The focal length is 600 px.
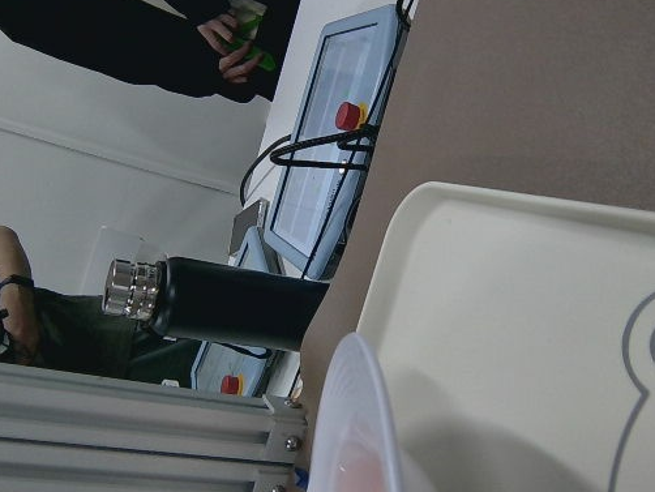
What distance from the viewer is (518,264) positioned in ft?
0.800

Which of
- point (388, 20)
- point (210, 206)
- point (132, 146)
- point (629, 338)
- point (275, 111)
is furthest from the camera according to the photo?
point (210, 206)

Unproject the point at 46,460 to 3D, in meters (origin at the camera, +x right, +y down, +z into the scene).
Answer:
(-0.149, 0.113, 0.324)

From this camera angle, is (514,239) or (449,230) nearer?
(514,239)

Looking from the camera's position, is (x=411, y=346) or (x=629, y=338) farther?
(x=411, y=346)

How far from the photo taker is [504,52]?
29.1cm

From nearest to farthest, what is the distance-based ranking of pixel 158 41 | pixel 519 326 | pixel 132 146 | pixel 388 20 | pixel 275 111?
pixel 519 326 → pixel 388 20 → pixel 275 111 → pixel 158 41 → pixel 132 146

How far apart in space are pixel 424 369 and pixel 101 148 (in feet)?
6.302

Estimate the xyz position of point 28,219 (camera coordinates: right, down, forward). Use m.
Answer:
(-0.958, -0.084, 1.958)

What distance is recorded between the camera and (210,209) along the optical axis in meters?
2.179

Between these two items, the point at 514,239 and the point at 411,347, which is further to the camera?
the point at 411,347

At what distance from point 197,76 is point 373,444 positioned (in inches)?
51.05

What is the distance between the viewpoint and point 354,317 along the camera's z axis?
35.3 cm

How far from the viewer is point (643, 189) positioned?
19.9 cm

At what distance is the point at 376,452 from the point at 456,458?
0.265 feet

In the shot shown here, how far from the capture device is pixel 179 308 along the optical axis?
51.7cm

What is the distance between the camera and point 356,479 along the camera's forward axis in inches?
7.95

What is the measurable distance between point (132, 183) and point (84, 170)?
15.5cm

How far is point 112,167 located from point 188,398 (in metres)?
1.812

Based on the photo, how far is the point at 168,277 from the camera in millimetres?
517

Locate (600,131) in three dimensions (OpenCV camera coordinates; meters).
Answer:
(0.103, -0.043, 0.223)

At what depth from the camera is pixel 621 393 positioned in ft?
0.613

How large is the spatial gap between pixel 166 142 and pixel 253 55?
0.871 metres
